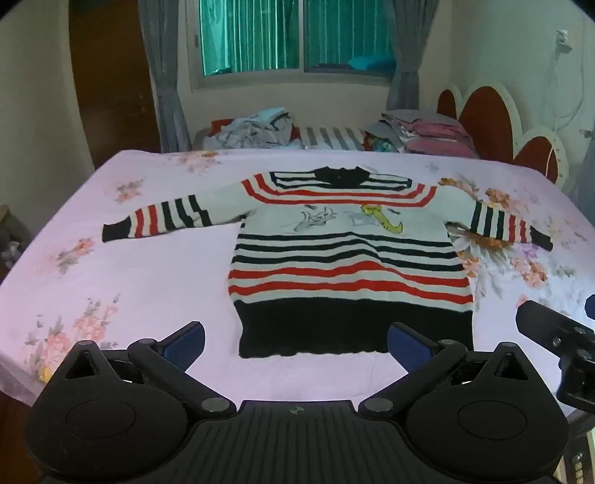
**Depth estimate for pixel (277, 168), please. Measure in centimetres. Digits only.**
78.8

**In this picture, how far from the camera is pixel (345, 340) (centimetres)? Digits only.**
37.8

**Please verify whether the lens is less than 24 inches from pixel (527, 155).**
No

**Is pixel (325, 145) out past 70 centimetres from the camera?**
Yes

